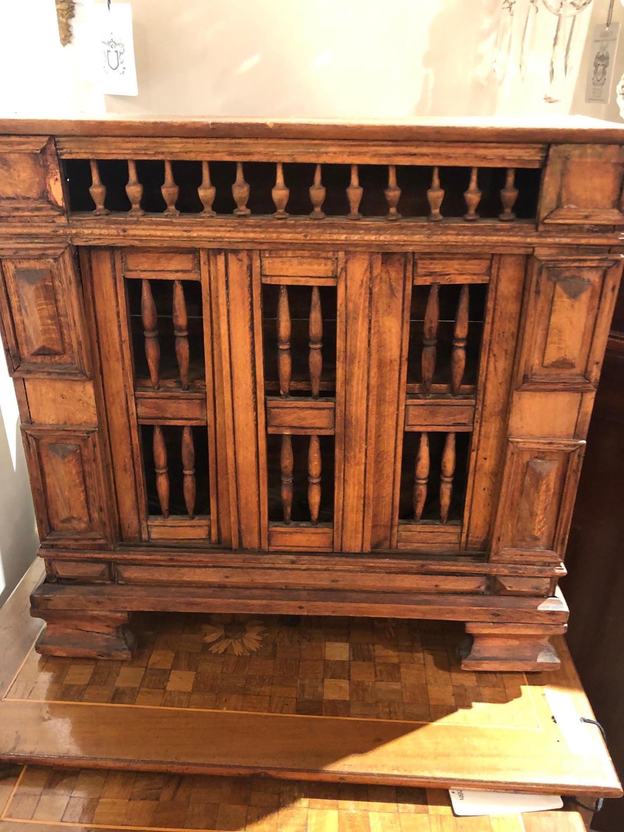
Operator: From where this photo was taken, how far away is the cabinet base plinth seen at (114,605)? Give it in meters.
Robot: 1.36 m.
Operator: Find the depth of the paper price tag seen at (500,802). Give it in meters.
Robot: The depth is 1.25 m.
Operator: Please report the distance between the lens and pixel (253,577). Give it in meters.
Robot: The depth is 1.35 m.
